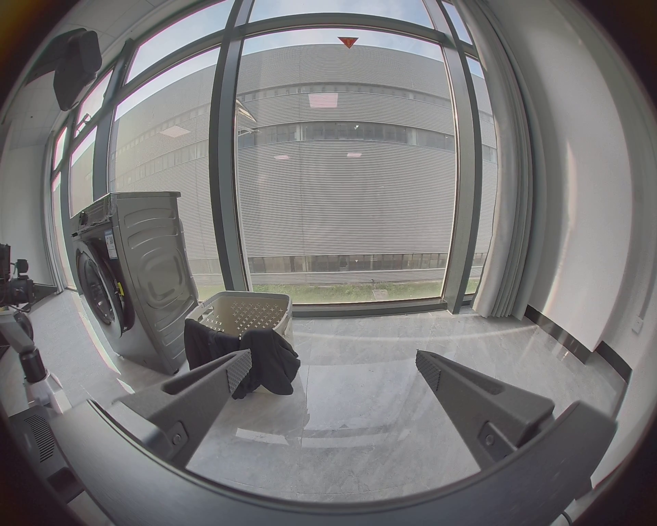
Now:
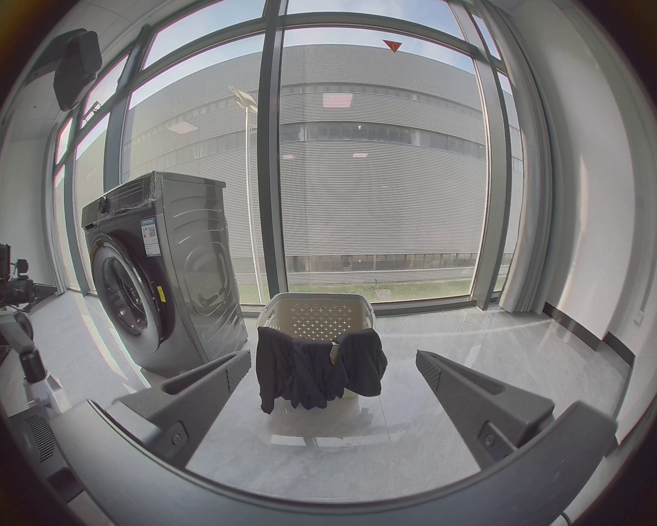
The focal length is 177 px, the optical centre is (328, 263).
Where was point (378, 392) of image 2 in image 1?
[288, 392]
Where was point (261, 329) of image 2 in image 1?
[187, 320]
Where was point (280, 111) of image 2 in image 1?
[239, 118]
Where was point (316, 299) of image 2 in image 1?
[251, 298]
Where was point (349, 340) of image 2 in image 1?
[249, 336]
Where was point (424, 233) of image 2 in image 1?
[381, 232]
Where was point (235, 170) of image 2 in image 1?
[197, 178]
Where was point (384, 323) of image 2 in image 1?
[337, 324]
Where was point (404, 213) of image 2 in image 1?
[358, 212]
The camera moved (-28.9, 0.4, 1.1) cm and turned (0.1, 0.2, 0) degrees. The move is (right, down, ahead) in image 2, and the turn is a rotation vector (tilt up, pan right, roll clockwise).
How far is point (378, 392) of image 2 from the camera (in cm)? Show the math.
Same point in image 1: (288, 392)
Lens distortion: too large to triangulate
Depth: about 47.5 cm
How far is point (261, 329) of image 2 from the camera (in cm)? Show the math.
Same point in image 1: (187, 320)
Lens distortion: too large to triangulate
Depth: about 48.1 cm
